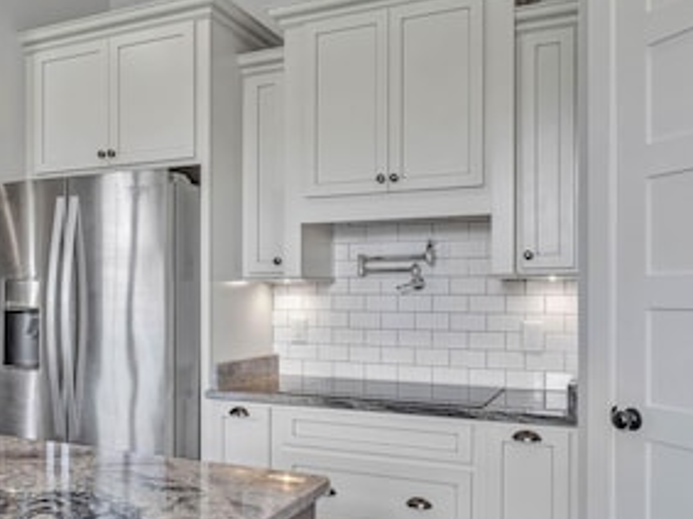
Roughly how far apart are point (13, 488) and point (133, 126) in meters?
2.05

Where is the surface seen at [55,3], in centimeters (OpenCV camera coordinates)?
(-138, -120, 340)

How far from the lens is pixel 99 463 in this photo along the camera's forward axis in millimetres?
1404

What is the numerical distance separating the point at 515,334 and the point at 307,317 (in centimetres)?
90

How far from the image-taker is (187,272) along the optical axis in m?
2.84

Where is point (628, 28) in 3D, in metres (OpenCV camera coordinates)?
(0.75, -0.63, 2.19)

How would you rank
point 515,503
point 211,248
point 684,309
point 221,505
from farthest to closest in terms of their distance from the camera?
point 211,248 → point 515,503 → point 684,309 → point 221,505

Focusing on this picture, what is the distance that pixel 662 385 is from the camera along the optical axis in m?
2.06

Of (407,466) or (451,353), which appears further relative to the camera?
(451,353)

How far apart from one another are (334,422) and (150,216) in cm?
103

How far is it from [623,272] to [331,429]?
112 cm

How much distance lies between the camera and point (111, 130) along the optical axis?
3.04 metres

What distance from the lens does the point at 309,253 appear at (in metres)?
3.06

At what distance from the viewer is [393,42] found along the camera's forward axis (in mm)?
2825

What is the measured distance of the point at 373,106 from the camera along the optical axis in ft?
9.33

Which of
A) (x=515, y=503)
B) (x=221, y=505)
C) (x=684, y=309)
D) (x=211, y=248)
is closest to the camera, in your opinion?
(x=221, y=505)

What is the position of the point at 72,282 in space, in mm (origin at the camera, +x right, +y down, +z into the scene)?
(-1089, 93, 2808)

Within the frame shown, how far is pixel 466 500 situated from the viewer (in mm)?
2499

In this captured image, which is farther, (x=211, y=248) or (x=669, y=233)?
(x=211, y=248)

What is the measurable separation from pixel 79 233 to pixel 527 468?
184 centimetres

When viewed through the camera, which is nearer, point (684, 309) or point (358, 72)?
point (684, 309)

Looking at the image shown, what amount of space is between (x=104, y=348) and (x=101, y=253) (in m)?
0.37

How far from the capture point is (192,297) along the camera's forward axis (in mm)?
2862
